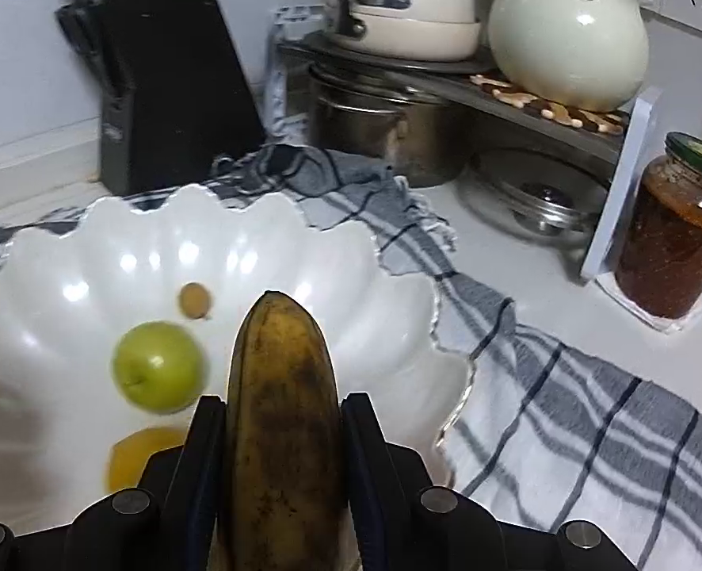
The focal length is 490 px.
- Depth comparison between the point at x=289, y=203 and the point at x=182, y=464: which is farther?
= point at x=289, y=203
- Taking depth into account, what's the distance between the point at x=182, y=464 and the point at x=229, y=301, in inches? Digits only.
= 9.1
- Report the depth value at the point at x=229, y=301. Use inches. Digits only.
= 12.4
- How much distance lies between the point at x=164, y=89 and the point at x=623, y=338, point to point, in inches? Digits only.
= 17.4
